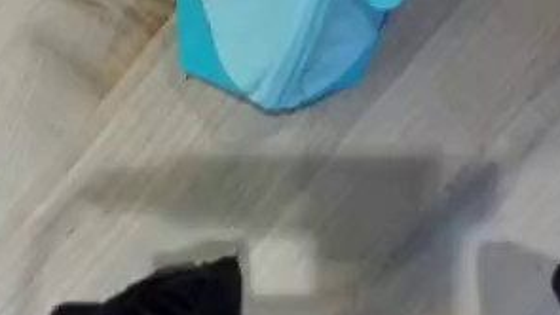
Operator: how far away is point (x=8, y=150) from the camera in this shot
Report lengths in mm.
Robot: Approximately 297 mm.
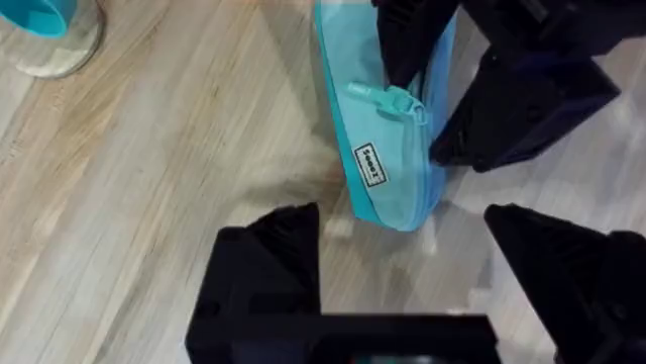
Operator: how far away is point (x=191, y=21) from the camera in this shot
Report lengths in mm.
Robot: Approximately 353 mm.
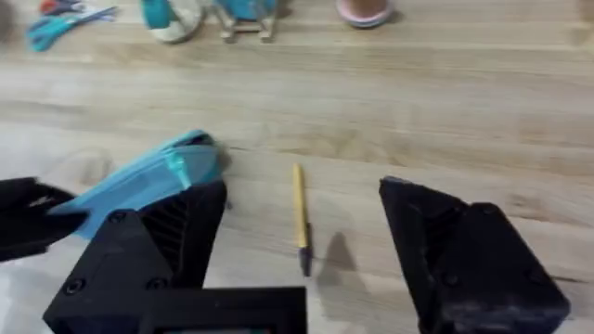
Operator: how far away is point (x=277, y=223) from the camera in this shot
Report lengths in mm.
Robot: Approximately 443 mm.
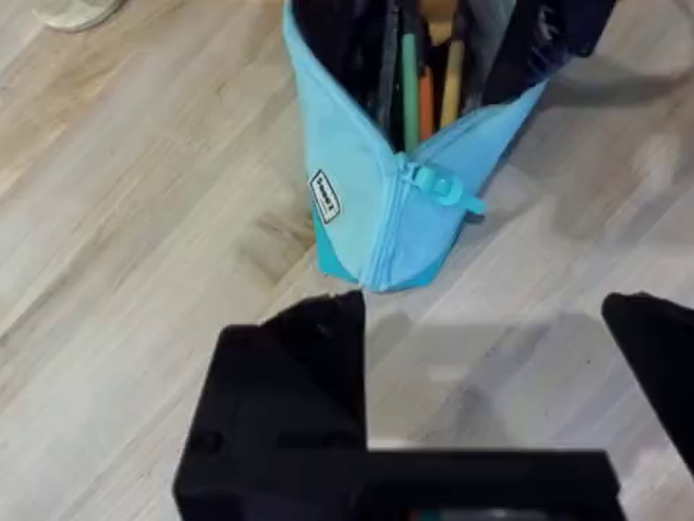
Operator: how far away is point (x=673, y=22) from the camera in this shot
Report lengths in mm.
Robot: Approximately 352 mm.
